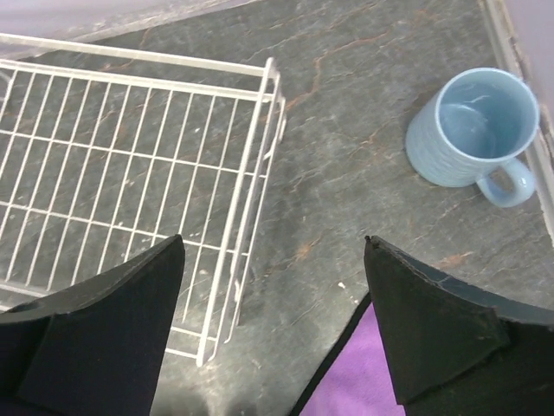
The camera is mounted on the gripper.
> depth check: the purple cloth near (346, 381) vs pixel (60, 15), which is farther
pixel (60, 15)
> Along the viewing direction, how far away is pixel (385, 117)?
40 cm
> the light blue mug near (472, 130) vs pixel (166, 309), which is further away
the light blue mug near (472, 130)
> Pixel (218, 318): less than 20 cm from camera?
no
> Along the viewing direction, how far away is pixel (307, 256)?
39 cm
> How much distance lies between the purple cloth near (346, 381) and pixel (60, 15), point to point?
55 cm
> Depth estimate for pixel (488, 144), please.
37 cm
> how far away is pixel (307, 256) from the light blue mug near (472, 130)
24 cm
